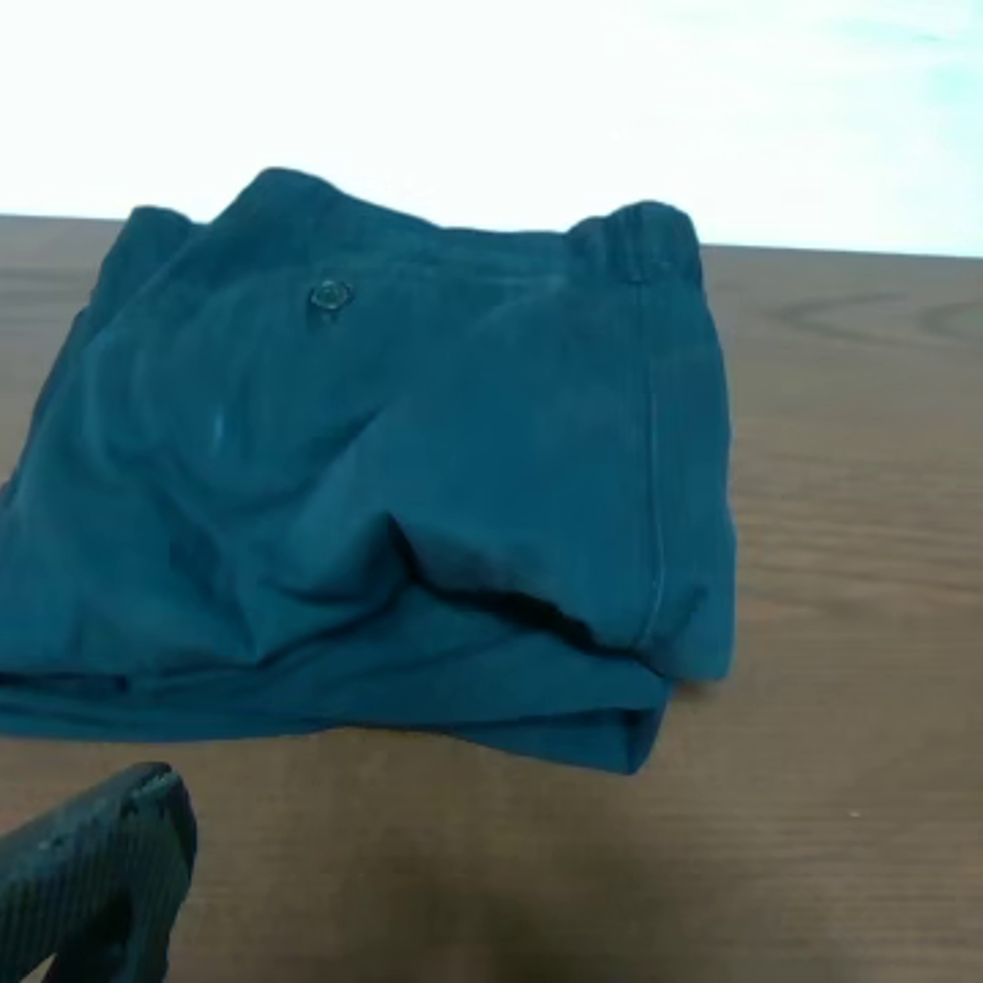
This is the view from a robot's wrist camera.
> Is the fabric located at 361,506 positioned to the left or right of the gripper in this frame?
left
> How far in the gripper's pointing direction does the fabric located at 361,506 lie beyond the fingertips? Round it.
6 in
